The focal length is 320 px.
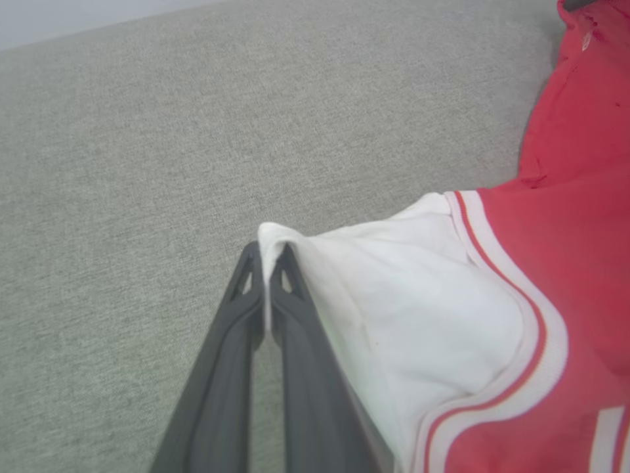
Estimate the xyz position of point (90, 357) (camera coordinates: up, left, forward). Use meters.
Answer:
(-0.055, 0.102, 0.136)

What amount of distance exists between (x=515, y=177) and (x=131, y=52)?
12.23 inches

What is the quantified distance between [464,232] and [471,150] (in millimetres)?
74

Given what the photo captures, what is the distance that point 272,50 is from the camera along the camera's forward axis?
257 millimetres

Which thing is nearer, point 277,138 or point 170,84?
point 277,138

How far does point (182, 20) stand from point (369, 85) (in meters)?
0.196

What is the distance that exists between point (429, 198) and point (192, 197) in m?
0.133

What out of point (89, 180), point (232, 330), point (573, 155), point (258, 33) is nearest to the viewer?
point (232, 330)

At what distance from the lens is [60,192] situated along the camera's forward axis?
17.5cm

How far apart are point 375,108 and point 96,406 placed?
0.230 metres

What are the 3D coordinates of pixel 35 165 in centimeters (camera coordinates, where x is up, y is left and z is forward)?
(4.6, 17.9, 18.4)

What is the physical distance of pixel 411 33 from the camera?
27.7 cm

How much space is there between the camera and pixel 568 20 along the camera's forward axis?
0.916 ft

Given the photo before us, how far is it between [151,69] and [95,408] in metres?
0.239

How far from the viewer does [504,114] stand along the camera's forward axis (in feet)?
0.749

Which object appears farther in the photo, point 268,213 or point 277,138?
point 277,138

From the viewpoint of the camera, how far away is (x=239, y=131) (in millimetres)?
206

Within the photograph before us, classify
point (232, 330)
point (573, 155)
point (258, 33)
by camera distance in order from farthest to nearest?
point (258, 33) > point (573, 155) > point (232, 330)

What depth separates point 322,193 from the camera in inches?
7.32

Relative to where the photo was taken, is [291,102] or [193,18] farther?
[193,18]

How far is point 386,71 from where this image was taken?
24.5 cm

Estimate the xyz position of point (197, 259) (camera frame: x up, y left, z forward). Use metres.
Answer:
(-0.012, 0.061, 0.162)

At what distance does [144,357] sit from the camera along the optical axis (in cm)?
13.9
